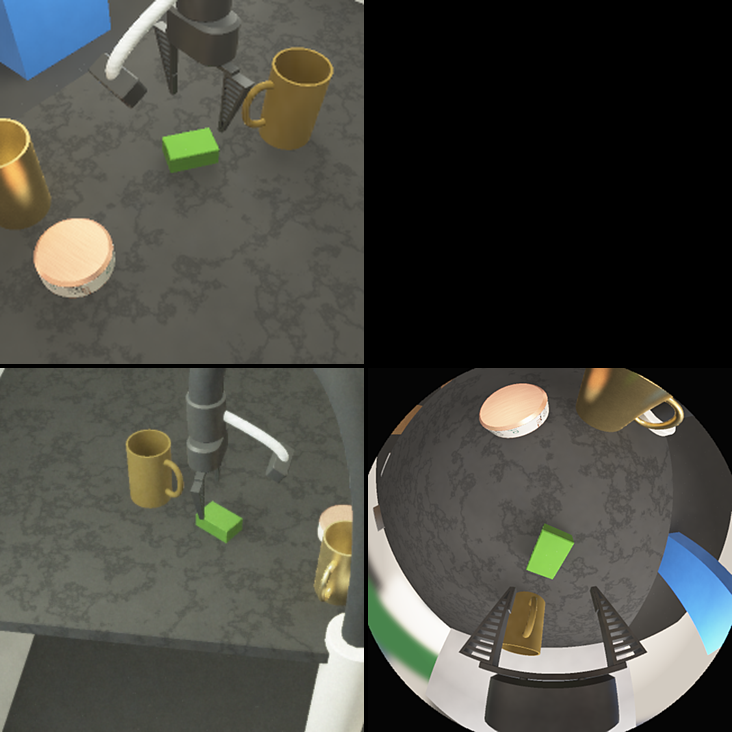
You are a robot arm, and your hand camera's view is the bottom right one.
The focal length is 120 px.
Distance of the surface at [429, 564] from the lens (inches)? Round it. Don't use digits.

nine inches

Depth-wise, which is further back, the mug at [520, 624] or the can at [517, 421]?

the mug

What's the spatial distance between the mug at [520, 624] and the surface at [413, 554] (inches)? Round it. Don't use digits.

seventeen inches

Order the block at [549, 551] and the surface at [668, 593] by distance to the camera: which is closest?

the block at [549, 551]

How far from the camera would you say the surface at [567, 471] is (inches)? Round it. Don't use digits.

five inches

